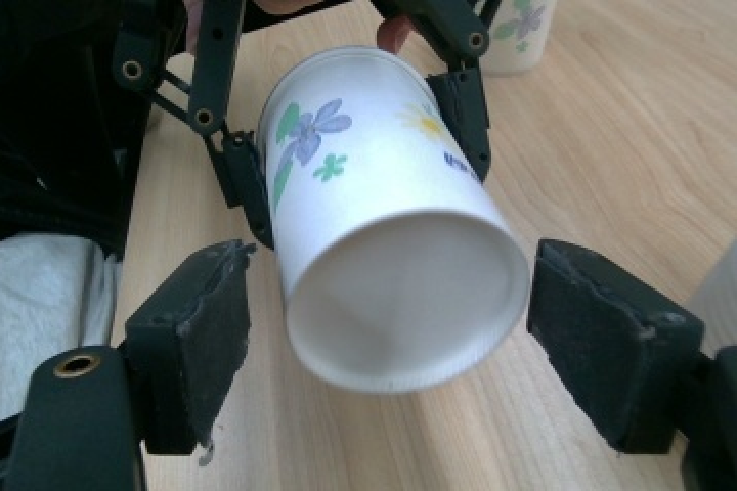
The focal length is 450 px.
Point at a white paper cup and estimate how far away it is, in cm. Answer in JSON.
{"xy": [404, 269], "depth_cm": 7.7}
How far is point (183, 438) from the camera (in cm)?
6.9
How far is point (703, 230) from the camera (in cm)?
21.5
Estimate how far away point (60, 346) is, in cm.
23.0
